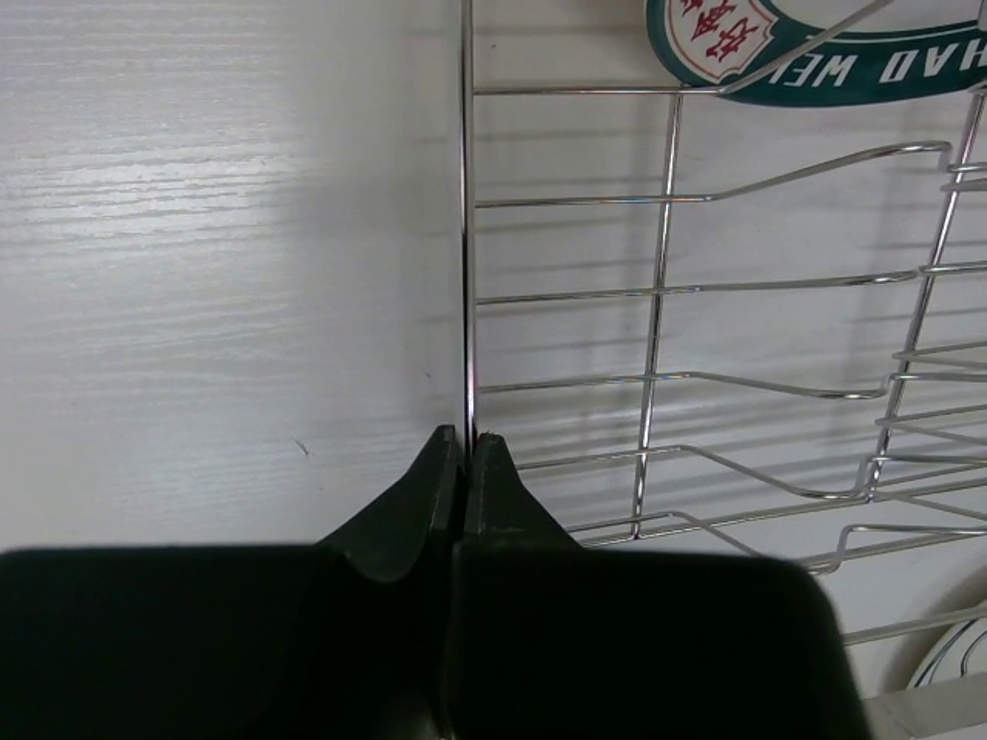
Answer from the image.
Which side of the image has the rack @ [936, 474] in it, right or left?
right

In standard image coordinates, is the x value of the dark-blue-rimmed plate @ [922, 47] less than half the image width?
no

